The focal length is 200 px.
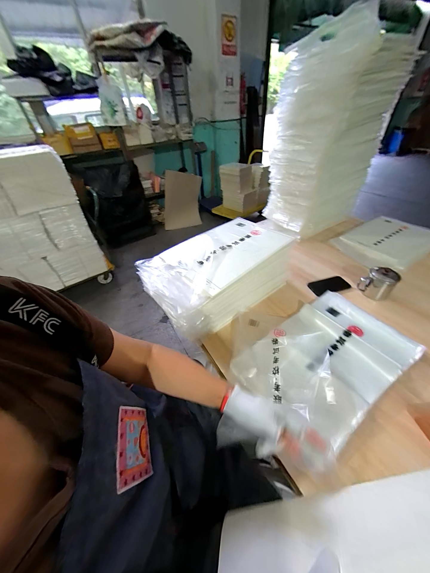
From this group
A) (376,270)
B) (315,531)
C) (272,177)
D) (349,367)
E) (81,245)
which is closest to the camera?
(315,531)

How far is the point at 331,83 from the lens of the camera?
0.66 meters

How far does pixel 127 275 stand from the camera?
2.35 metres

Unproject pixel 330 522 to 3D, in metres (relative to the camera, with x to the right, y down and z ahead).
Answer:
(0.159, 0.327, 0.279)

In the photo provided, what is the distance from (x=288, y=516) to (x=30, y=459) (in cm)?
37.0

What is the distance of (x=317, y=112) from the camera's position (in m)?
0.73

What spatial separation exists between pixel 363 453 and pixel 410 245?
36.37 inches

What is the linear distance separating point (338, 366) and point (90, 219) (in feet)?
7.86

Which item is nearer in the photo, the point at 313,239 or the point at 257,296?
the point at 257,296

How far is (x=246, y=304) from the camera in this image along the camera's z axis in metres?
0.74

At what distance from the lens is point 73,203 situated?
1615 millimetres

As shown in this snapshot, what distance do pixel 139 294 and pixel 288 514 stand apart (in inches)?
79.05

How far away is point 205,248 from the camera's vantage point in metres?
0.66

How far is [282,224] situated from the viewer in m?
1.09

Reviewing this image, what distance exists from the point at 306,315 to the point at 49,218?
1.97m

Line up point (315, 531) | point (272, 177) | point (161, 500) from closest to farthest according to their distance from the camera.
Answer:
1. point (161, 500)
2. point (315, 531)
3. point (272, 177)

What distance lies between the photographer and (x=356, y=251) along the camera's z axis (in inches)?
35.05

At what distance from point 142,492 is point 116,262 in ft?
8.14

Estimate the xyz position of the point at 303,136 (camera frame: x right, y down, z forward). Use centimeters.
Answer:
(35.3, -59.9, 80.3)

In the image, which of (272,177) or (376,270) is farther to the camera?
(272,177)

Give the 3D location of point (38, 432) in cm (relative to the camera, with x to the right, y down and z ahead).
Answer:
(-15.1, 12.5, 17.2)

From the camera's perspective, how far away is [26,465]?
15.6cm

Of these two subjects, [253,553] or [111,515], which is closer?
[111,515]
